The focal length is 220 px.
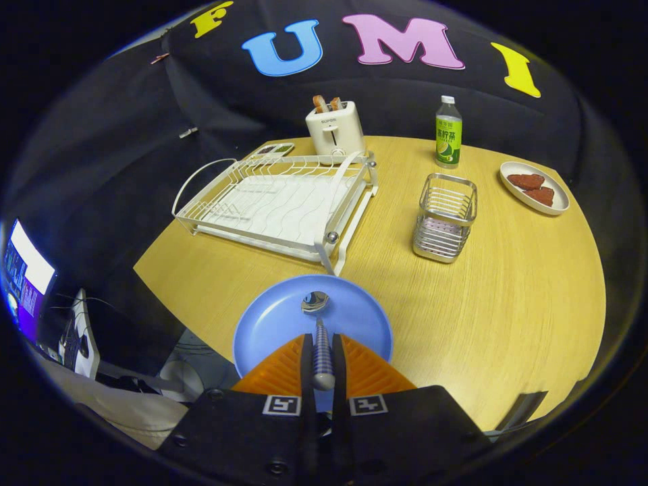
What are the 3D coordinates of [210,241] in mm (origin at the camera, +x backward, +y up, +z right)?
(-444, 5, -251)

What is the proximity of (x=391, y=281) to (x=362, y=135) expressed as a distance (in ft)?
1.417

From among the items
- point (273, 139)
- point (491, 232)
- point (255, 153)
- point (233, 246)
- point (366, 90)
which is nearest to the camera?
point (491, 232)

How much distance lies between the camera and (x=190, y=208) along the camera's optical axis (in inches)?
17.97

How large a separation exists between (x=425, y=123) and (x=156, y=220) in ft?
3.872

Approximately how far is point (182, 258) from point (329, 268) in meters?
0.358

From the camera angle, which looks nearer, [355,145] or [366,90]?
[355,145]

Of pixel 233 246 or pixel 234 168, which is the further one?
pixel 234 168

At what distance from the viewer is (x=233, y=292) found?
332 mm

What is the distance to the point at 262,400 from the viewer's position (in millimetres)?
59

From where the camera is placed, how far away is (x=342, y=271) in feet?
1.024

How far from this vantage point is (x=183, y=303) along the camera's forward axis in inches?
13.31

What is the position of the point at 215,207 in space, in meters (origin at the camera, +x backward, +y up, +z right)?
(-0.525, 0.109, -0.283)

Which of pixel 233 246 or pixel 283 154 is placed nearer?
pixel 233 246

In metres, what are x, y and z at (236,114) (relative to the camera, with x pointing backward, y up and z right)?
(-0.807, 0.694, -0.407)

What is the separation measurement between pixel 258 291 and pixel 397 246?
0.744ft

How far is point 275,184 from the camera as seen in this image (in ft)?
1.710

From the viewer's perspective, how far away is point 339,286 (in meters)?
0.249

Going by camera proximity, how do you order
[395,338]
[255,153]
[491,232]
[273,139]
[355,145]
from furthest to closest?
[273,139], [255,153], [355,145], [491,232], [395,338]

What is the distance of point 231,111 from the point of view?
795mm

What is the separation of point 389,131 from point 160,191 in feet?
3.278

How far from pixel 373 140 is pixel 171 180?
0.889 meters

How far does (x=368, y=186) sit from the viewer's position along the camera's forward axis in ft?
1.424
